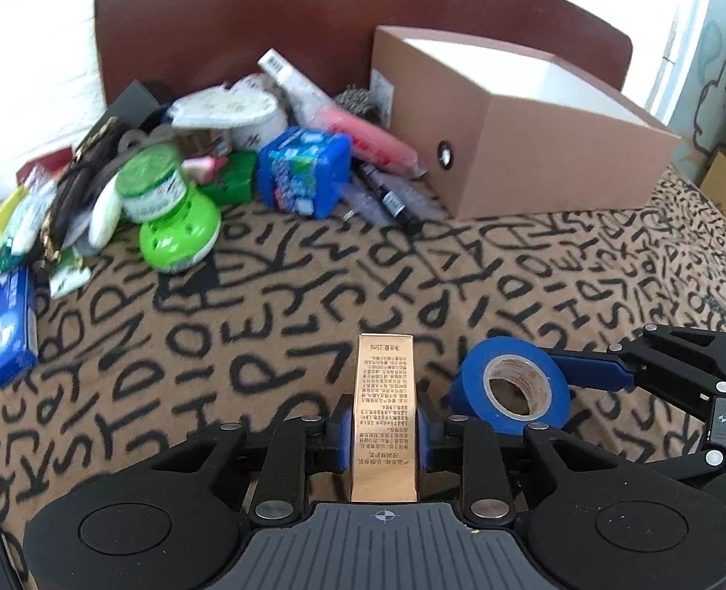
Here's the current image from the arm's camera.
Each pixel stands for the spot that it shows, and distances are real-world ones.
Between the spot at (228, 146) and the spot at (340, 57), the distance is 223 mm.
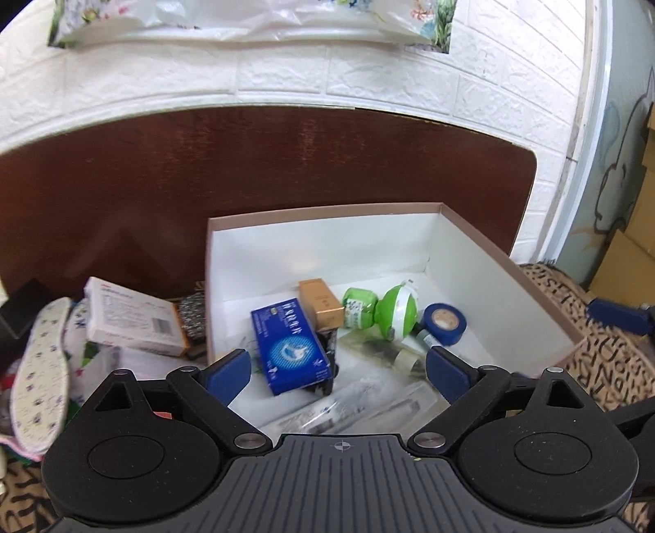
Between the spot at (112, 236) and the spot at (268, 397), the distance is 250 mm.
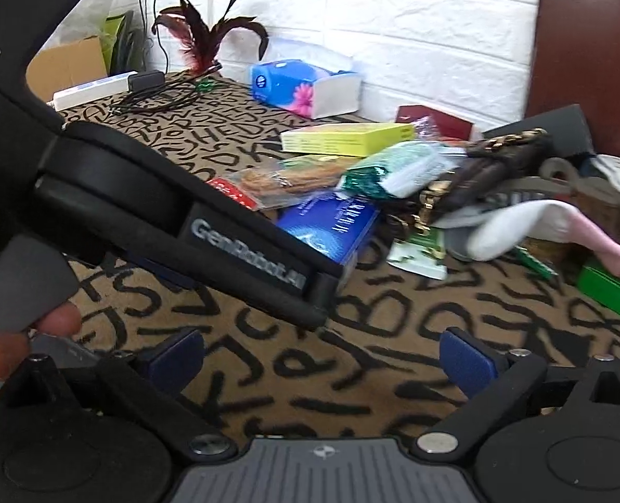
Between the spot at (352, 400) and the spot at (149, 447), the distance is 129 mm.
